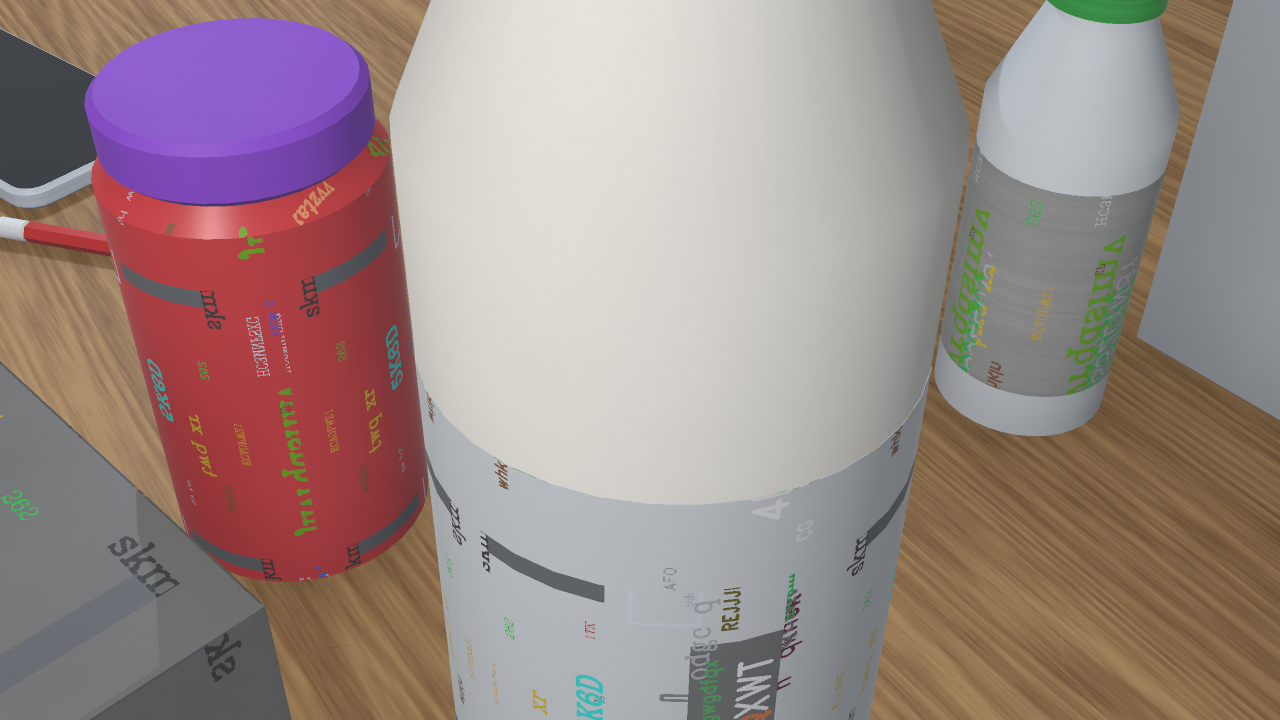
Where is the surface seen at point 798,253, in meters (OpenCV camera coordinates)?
(0.018, -0.012, 0.163)

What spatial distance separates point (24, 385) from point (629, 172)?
0.216m

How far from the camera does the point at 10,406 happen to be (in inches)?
12.53

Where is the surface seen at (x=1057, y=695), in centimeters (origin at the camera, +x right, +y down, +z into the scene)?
(10.0, 8.1, 34.8)

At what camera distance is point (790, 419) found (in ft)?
0.587

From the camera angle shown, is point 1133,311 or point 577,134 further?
point 1133,311

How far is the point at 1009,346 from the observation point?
1.319 ft

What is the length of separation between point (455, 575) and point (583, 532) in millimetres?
37

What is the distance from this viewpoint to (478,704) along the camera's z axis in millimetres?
235

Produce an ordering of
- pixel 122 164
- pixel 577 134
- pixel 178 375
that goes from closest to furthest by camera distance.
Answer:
pixel 577 134 < pixel 122 164 < pixel 178 375

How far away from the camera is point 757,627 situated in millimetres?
203

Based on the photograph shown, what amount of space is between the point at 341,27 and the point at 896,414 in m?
0.476

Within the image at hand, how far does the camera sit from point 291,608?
36.6 cm

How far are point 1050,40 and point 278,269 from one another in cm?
19.5

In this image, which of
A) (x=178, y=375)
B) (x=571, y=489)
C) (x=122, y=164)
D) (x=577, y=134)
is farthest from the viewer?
(x=178, y=375)

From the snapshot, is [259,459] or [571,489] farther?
[259,459]

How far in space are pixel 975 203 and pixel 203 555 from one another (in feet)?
0.727

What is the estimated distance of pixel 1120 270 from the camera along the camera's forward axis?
1.269 feet

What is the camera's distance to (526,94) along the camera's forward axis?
0.162 metres

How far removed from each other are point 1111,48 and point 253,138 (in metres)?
0.204

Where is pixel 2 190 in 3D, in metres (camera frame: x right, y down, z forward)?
(-0.222, -0.059, 0.505)

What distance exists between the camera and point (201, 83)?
0.309m

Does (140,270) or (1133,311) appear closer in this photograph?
(140,270)
